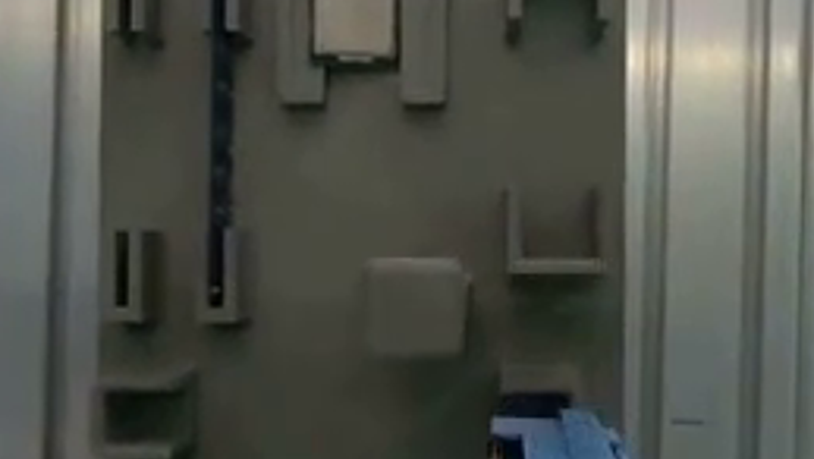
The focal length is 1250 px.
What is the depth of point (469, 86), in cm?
49.2
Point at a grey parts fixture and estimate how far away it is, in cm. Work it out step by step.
Pixel: (363, 187)
Opposite edges: (102, 200), (624, 216)
Size in pixels = sqrt((624 - 102)^2 + (216 - 200)^2) = 522 px
Actual size ≈ 20.6 cm
Depth = focal length * actual size / size in pixels = 1250 * 20.6 / 522 = 49.3 cm
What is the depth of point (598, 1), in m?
0.483
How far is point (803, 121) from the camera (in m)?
0.505
